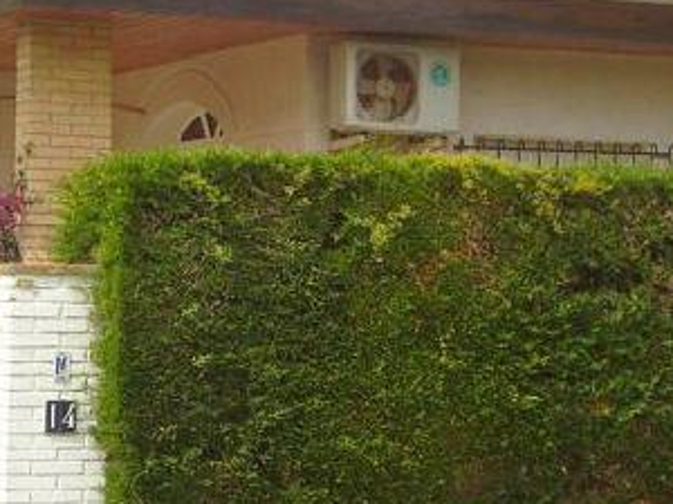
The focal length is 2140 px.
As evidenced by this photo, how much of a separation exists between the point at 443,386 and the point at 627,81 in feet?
16.2

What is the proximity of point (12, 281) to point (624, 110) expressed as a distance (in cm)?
628

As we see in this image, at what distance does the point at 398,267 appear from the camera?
35.6 ft

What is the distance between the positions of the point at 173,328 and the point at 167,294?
0.55 ft

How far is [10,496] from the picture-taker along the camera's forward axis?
10.2 meters

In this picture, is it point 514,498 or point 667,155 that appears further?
point 667,155

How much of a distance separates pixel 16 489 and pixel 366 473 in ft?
5.86

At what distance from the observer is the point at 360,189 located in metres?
10.8

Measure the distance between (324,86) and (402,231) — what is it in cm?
356

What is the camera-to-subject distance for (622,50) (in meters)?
14.9

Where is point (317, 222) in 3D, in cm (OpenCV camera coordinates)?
(-10, -15, 1068)

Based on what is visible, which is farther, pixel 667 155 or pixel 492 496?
pixel 667 155

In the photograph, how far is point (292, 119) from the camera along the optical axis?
47.1 feet

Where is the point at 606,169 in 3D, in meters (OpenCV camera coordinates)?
(1.45, -0.45, 11.48)

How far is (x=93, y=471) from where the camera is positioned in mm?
10388

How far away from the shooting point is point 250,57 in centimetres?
1504

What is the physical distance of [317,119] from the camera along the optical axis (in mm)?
14183

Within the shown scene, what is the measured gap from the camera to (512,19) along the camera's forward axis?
14079 mm

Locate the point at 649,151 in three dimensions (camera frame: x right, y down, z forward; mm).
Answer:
(2223, -717, 15200)

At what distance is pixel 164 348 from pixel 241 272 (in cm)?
54

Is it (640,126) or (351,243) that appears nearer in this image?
(351,243)
